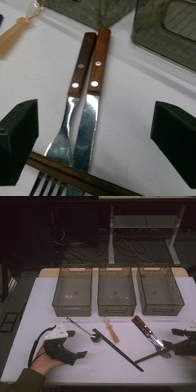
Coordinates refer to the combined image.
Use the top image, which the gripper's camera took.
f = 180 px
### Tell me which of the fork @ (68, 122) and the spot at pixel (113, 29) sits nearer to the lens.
fork @ (68, 122)

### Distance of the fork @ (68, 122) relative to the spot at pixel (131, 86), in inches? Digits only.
2.9

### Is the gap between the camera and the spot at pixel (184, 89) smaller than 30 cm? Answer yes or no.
Yes.

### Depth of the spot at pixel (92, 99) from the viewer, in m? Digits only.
0.170

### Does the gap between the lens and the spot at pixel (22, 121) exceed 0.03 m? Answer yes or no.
Yes.

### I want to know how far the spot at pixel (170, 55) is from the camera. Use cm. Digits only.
19.7

